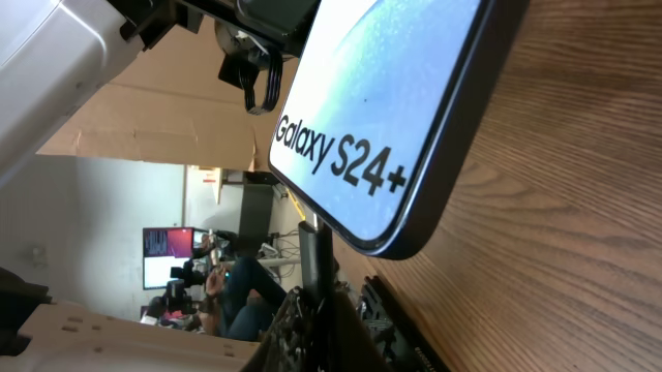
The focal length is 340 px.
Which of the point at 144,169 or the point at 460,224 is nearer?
the point at 460,224

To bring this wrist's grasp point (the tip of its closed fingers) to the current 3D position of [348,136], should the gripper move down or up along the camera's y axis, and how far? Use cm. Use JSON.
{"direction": "up", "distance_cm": 4.5}

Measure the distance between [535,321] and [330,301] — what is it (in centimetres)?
25.8

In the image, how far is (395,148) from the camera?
0.057 m

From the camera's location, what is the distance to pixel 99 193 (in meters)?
3.699

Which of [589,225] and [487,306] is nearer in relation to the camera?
[589,225]

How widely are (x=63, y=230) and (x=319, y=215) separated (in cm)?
463.4

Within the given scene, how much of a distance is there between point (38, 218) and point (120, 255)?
884 millimetres

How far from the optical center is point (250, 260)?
2156 millimetres

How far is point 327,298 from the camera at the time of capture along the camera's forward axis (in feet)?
0.274

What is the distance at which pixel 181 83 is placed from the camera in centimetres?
68.4

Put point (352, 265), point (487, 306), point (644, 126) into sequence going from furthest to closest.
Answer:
1. point (352, 265)
2. point (487, 306)
3. point (644, 126)

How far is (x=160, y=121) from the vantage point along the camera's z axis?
0.692 m

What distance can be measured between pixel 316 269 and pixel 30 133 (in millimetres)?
185

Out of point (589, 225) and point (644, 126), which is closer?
point (644, 126)

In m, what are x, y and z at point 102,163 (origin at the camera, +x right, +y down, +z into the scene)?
(-2.473, -0.226, 3.660)

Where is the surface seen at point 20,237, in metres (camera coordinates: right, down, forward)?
(-3.269, 0.562, 3.532)

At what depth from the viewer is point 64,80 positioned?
0.565 feet

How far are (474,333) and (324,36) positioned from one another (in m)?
0.321

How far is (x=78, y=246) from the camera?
3.719 meters

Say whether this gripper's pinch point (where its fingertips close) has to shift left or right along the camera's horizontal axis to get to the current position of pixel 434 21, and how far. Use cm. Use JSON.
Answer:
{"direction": "right", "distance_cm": 1.8}

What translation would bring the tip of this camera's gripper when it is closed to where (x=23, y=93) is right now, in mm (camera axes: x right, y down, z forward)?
(-152, -80, 71)

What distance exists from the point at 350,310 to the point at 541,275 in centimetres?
24.9

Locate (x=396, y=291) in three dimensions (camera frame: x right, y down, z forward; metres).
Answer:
(0.089, 0.140, 0.436)

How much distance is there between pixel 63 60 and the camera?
0.169 m

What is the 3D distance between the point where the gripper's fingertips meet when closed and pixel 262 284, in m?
2.174

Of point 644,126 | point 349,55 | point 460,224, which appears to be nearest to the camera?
point 349,55
